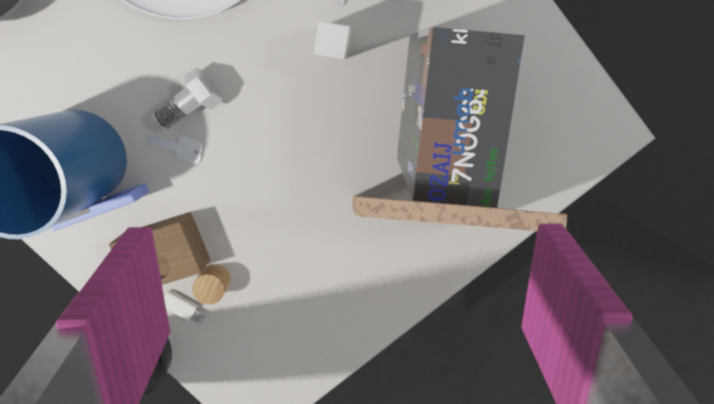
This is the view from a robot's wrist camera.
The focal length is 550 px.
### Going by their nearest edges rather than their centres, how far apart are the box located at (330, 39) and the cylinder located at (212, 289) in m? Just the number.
0.223

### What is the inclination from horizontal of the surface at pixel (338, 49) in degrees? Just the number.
0

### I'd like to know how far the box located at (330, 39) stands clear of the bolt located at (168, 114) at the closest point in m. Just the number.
0.093

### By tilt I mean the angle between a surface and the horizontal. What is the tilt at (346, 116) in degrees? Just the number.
0

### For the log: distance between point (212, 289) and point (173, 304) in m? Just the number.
0.054

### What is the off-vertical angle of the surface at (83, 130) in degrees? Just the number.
0

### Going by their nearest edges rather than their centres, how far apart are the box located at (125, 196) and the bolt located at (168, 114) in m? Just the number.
0.060

